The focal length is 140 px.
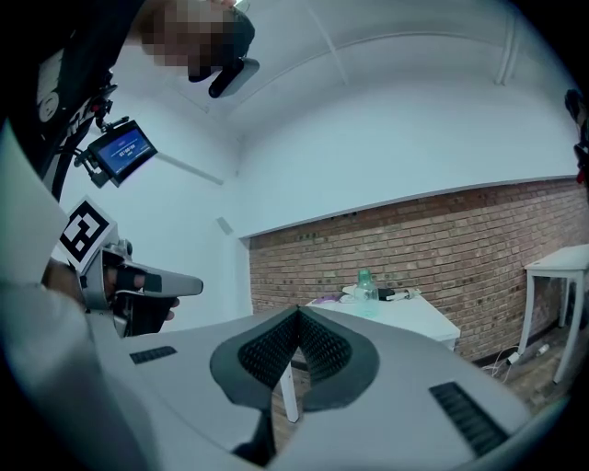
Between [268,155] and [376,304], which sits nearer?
[376,304]

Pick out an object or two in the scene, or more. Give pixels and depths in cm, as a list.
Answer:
- green-tinted bottle (364,281): 66.6 cm
- white table (409,317): 48.6 cm

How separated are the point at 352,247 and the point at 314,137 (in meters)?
1.182

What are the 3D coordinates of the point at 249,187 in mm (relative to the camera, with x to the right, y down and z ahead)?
(-604, -627, 1643)

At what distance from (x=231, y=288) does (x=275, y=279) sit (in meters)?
0.538

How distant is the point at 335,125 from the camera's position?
3.812 ft

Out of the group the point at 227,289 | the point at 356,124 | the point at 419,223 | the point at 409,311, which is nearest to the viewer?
the point at 409,311

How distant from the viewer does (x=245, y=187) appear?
1.696 m

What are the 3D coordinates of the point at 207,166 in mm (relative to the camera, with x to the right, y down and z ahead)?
(-1111, -862, 1427)

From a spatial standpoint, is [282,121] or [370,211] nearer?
[370,211]

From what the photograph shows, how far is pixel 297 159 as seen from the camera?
52.08 inches

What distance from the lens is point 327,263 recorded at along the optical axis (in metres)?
1.160

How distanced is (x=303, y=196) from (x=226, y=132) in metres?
1.735

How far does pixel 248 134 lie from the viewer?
197.3 cm

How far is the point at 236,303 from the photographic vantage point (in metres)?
1.397

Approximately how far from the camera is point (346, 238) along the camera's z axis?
3.649 ft

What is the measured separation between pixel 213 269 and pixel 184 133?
64.95 inches

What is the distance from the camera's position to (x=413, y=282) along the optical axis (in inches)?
31.31
